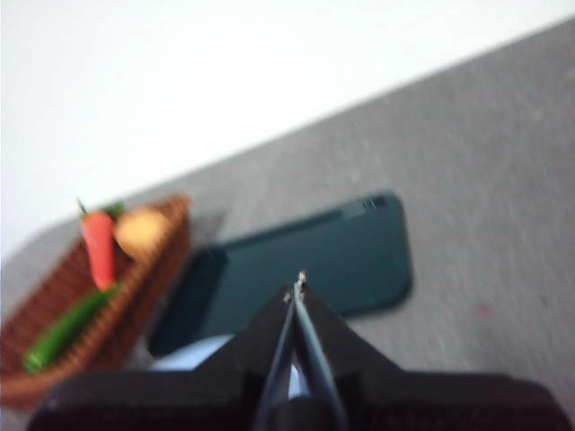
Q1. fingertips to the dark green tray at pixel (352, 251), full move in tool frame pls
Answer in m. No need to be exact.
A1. The hand-frame displacement from the fingertips to the dark green tray at pixel (352, 251) is 0.06 m right, 0.10 m down and 0.25 m forward.

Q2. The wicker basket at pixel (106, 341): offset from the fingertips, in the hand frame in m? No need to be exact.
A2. Shift 0.17 m left, 0.17 m down and 0.20 m forward.

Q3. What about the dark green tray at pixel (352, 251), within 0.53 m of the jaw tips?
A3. yes

